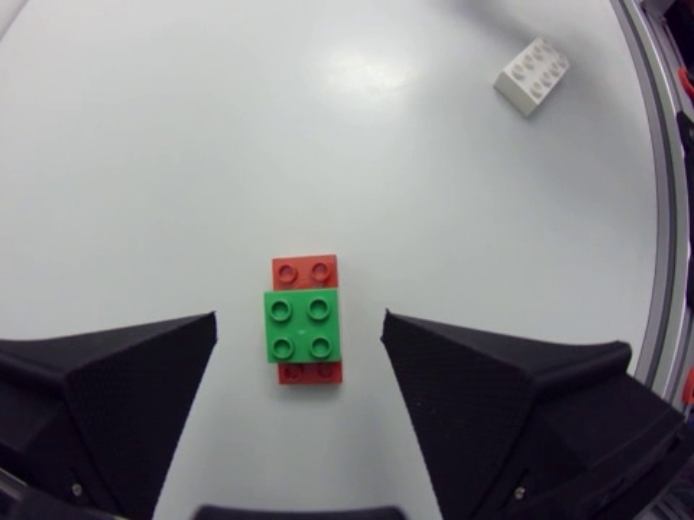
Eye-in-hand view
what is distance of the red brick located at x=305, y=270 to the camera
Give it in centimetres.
It's 14.7 cm away.
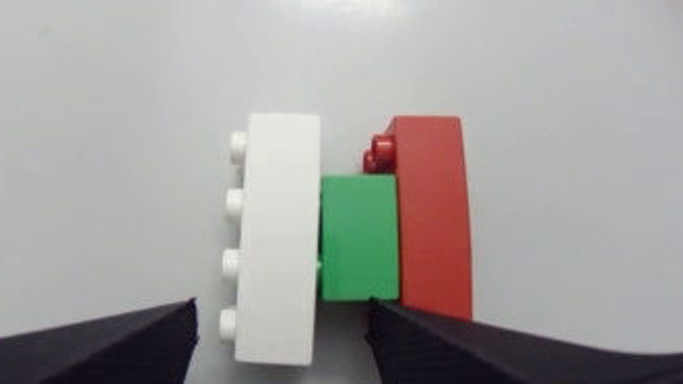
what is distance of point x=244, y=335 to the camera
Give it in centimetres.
It's 10.8 cm away.
